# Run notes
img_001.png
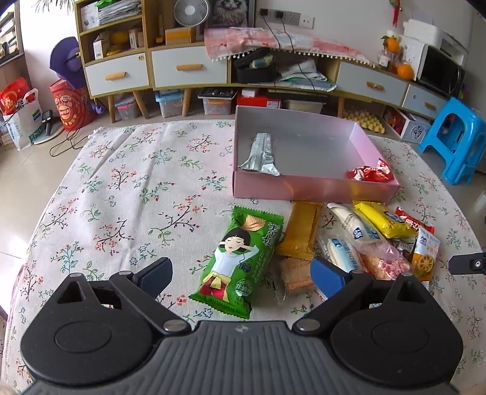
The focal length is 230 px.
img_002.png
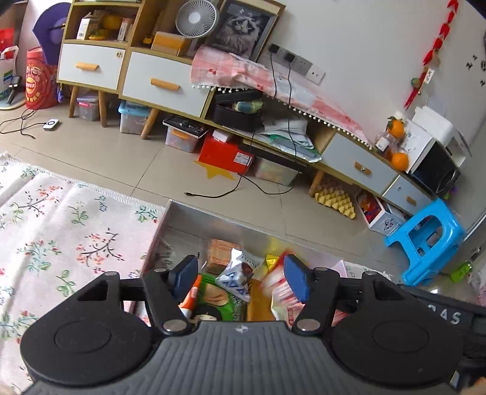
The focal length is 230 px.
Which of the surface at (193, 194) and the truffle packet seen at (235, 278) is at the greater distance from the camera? surface at (193, 194)
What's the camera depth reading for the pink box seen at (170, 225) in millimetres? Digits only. 249
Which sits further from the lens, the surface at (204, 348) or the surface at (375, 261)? surface at (375, 261)
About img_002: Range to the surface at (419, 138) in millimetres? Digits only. 889
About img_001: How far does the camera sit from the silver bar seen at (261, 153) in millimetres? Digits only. 282
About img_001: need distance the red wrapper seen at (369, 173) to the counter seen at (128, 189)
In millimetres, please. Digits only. 368
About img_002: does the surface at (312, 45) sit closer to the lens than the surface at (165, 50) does No.
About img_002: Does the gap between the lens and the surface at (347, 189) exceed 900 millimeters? Yes.
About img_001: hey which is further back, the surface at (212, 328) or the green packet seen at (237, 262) green packet seen at (237, 262)
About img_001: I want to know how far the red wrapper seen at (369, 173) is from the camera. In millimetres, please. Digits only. 312
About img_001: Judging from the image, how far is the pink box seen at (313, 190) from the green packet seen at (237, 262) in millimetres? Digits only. 153
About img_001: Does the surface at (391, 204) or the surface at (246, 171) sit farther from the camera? surface at (391, 204)
